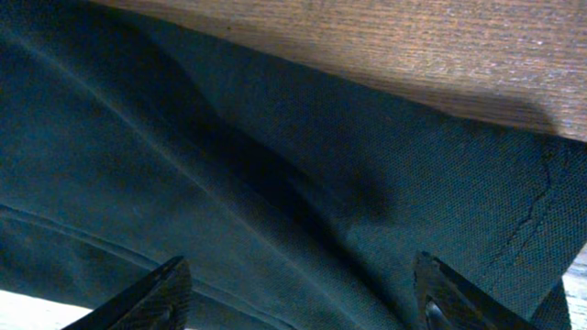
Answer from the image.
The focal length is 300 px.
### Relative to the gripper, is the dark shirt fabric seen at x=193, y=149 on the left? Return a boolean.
True

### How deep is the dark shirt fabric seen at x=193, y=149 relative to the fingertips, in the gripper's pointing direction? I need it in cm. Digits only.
5.7

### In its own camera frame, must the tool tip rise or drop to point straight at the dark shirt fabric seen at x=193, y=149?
up

